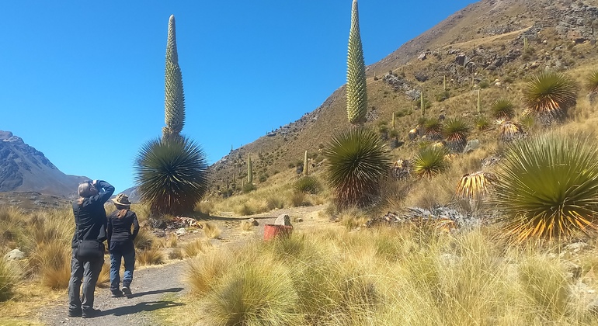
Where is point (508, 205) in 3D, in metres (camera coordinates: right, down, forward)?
(3.30, 0.67, 6.10)

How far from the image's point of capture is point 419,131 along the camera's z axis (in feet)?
106

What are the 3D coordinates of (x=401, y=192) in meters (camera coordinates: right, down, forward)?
(3.29, 0.94, 12.45)

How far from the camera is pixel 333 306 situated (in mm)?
4078

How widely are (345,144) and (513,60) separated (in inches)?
1910

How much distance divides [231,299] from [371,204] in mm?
9272

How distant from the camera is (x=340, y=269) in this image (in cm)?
454

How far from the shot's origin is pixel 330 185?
46.0 ft

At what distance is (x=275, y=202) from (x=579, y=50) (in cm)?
4083

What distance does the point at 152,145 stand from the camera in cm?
1548

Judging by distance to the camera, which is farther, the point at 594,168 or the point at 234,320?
the point at 594,168

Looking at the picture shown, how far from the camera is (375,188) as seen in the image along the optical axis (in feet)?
43.3

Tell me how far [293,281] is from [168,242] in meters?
8.13

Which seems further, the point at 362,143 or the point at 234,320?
the point at 362,143

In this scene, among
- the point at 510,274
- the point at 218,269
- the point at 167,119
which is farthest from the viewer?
the point at 167,119

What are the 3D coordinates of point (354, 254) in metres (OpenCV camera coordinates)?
(0.78, 1.29, 5.41)

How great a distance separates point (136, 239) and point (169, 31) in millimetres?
9698

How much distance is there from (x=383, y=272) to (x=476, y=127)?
20.7 meters

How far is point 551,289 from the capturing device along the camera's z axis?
3416mm

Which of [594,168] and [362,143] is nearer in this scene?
[594,168]

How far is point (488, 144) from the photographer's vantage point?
1658cm

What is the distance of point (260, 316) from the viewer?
407 centimetres

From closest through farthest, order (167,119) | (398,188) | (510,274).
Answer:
(510,274) → (398,188) → (167,119)
